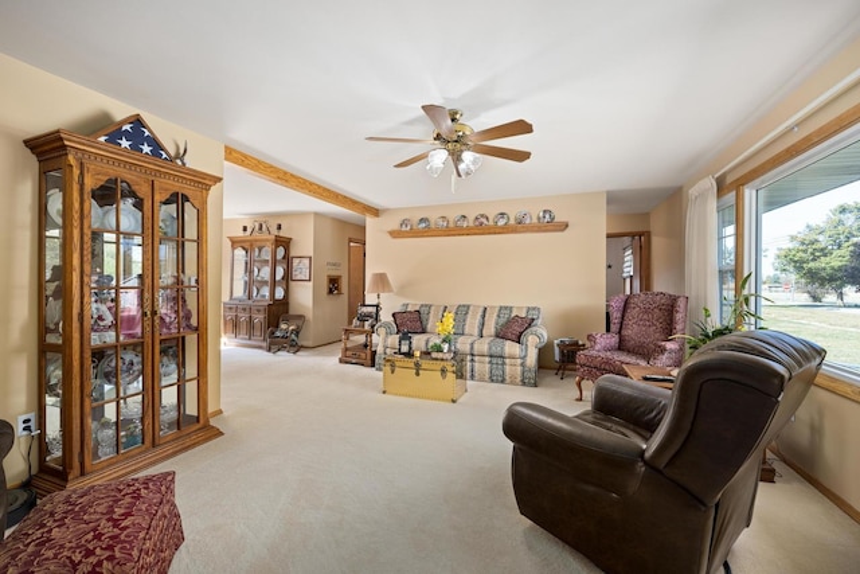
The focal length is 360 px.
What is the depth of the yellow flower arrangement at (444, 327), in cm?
387.3
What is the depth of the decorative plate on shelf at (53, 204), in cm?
210.5
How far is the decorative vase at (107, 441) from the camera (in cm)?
220.3
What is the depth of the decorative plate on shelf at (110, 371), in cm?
228.3
